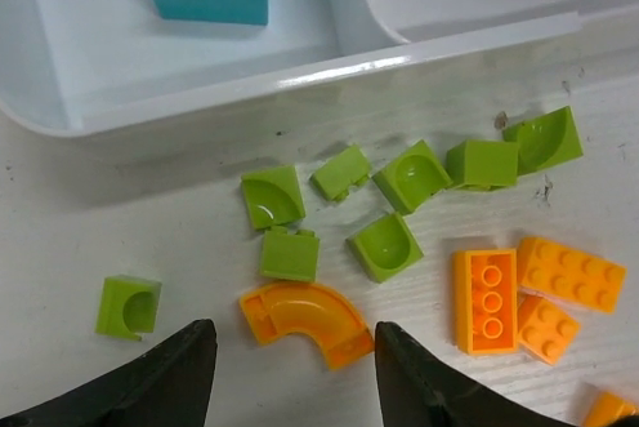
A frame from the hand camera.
the orange lego at (573, 276) lateral offset: right by 8 centimeters
